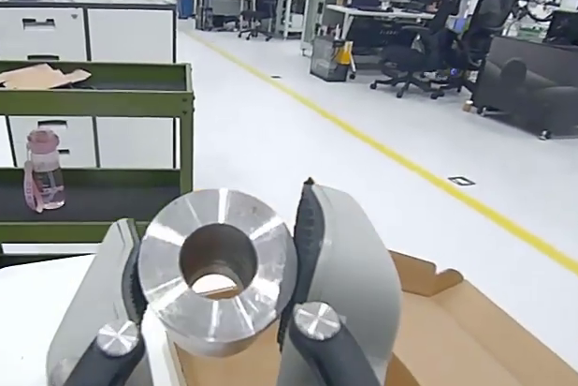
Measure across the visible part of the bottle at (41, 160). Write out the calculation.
Physical size ≈ 21.5 cm
Endpoints: (38, 128), (46, 209)
Size in the image = √((46 - 38)² + (209 - 128)²) = 81 px
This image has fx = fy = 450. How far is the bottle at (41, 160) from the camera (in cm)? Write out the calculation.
Distance from the camera = focal length × physical size / size in the image = 450 × 21.5 / 81 = 119.4 cm
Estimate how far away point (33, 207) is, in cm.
120.6
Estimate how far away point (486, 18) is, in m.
3.834
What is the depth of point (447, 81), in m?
4.203
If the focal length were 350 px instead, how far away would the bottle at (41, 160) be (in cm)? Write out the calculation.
Distance from the camera = focal length × physical size / size in the image = 350 × 21.5 / 81 = 92.9 cm
